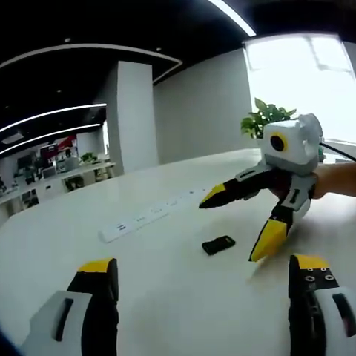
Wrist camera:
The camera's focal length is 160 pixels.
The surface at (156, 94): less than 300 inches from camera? Yep
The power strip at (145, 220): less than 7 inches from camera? Nope
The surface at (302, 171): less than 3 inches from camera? Nope
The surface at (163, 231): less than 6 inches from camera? Nope
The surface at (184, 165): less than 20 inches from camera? Nope
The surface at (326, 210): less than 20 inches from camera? Yep
